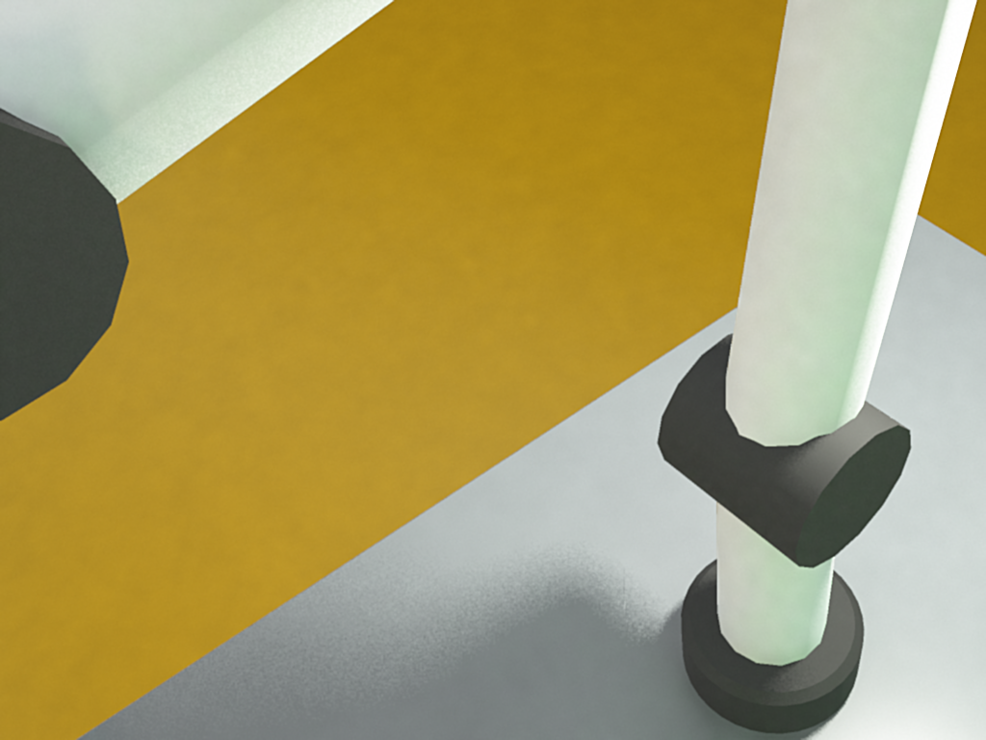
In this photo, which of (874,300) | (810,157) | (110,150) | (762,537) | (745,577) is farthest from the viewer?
(745,577)

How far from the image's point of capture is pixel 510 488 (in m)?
0.599

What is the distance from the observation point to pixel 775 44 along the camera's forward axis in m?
2.127

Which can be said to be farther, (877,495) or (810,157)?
(877,495)

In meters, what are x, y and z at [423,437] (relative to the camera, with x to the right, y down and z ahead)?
(-0.099, 0.096, 1.643)

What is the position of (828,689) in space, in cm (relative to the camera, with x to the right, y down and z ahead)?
(13.7, 13.0, 47.1)

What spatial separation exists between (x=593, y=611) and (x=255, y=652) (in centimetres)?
16.4

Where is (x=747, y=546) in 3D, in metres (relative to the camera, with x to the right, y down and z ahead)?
(0.092, 0.064, 0.419)

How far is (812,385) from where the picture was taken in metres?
0.352

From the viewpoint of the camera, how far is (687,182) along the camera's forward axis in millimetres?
1914

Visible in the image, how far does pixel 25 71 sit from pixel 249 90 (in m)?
0.037

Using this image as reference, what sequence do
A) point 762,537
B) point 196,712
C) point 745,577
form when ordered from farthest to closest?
point 196,712
point 745,577
point 762,537

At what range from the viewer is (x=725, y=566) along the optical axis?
1.462 ft

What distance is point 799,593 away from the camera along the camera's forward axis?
0.436 metres

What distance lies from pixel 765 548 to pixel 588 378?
125.8 cm

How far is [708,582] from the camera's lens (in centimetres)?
50.7

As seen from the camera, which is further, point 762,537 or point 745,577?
point 745,577

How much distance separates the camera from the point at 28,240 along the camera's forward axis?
7.53 inches

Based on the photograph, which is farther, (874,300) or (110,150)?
(874,300)

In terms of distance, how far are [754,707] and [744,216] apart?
1.448 metres

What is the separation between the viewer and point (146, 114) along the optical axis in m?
0.194

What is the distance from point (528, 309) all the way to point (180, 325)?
569 mm

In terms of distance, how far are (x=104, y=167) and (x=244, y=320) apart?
66.69 inches
